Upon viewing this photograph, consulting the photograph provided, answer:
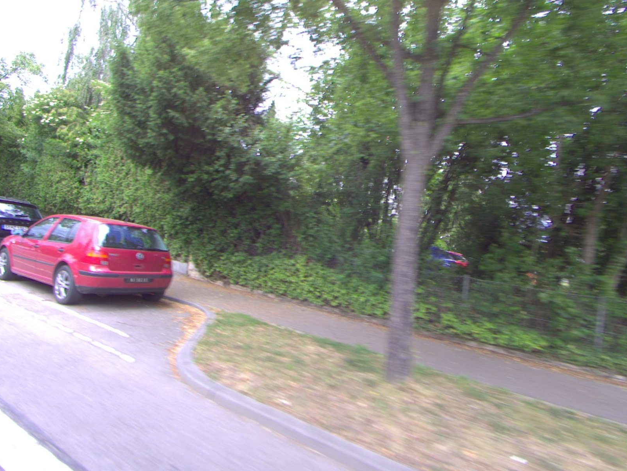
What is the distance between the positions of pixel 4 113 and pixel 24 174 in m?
2.38

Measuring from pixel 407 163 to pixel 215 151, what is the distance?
18.7ft

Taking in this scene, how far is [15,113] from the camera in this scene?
55.6ft

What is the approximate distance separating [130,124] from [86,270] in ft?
11.3

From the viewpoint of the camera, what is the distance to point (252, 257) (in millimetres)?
9867

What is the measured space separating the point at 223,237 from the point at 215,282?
120 cm

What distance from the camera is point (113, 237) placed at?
7.85 metres

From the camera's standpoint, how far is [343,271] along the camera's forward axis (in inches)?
329

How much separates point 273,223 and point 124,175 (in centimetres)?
564

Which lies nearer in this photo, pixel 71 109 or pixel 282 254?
pixel 282 254

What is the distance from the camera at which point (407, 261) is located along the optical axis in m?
4.02

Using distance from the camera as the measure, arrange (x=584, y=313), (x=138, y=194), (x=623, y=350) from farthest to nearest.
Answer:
(x=138, y=194) → (x=584, y=313) → (x=623, y=350)

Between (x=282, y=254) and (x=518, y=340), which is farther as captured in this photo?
(x=282, y=254)

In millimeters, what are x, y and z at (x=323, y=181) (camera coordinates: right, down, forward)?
(228, -1167, 8733)

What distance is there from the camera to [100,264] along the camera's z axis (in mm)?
6304

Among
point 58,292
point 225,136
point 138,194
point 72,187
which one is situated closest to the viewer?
point 58,292

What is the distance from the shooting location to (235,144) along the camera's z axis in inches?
317

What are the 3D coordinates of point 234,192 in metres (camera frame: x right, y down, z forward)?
(-1.81, -0.94, 9.07)

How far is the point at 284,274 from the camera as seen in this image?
9.08 metres

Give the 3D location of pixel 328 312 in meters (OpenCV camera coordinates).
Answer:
(0.34, 1.59, 8.28)

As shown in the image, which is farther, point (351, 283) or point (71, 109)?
point (71, 109)

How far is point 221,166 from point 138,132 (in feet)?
5.81

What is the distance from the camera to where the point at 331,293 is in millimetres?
8355
